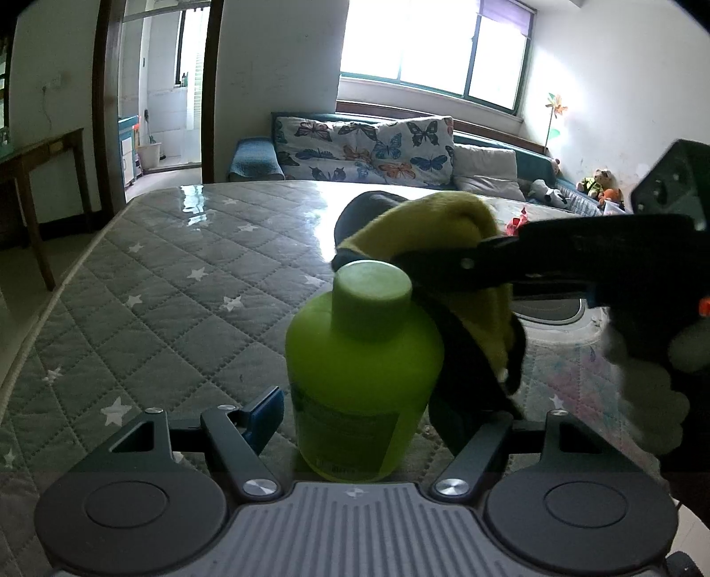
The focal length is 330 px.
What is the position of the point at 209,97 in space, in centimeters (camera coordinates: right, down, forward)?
(-85.4, -125.6, 148.3)

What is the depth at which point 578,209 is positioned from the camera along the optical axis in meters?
1.959

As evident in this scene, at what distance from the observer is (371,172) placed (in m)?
1.700

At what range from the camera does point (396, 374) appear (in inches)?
4.07

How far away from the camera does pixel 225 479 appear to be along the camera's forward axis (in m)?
0.064

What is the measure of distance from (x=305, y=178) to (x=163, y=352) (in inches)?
59.39

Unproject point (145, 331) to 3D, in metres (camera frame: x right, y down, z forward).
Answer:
(-0.176, 0.015, 0.235)

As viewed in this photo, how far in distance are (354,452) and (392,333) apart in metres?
0.052

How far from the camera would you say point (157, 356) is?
21.8 cm

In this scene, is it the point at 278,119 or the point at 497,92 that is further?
the point at 497,92

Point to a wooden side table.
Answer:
(40, 156)

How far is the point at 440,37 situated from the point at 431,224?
10.272 ft

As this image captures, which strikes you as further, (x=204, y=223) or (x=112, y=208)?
(x=112, y=208)

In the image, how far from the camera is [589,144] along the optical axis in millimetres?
1838

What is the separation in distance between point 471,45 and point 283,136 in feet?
7.017

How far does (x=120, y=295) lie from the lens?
266 millimetres

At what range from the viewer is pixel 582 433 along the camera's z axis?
7.1cm

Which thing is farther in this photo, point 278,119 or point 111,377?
point 278,119

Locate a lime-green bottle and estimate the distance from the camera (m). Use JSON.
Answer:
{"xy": [359, 377], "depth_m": 0.103}

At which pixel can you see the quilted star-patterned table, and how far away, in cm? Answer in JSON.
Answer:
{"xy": [178, 289], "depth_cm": 28.6}
